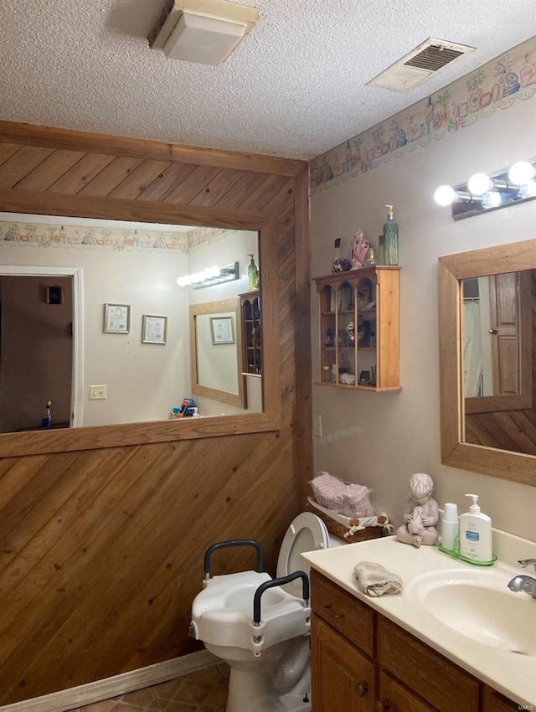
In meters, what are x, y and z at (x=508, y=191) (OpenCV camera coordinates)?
(0.78, -0.53, 1.79)

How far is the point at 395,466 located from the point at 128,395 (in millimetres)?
1244

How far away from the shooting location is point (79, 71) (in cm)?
187

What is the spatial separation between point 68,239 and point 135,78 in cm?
82

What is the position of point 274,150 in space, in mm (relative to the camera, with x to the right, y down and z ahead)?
(31, -1007, 2715)

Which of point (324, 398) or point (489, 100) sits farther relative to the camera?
point (324, 398)

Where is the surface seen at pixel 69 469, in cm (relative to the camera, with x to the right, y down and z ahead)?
(-88, 50, 246)

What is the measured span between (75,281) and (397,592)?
184cm

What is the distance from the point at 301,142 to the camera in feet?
8.57

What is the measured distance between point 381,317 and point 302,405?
2.79 ft

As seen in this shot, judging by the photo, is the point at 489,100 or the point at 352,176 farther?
the point at 352,176

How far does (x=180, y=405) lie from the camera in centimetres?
268

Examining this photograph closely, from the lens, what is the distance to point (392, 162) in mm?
2320

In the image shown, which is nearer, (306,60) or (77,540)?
(306,60)

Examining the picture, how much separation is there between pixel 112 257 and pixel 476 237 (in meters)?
1.57

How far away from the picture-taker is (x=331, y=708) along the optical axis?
1819 millimetres

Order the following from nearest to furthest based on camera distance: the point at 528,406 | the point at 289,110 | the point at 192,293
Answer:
the point at 528,406
the point at 289,110
the point at 192,293

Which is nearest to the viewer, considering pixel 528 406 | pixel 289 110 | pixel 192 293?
pixel 528 406

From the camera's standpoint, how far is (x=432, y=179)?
6.95ft

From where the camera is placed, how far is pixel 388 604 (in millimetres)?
1560

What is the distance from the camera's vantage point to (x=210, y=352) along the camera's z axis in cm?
274

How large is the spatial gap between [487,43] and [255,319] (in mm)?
1547

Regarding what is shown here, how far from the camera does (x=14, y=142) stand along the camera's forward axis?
232cm
